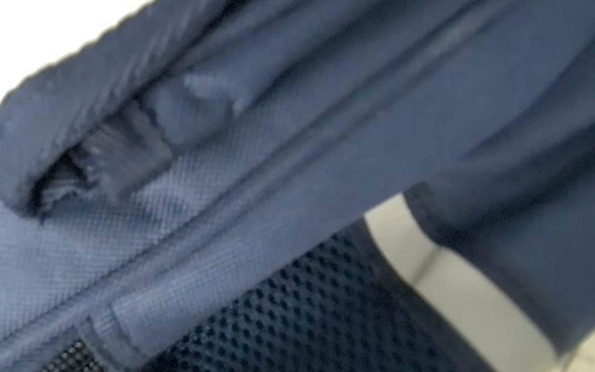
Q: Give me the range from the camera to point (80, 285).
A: 6.5 centimetres.
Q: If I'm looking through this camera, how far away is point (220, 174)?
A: 6.8 centimetres.
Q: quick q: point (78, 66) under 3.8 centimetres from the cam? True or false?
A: False.
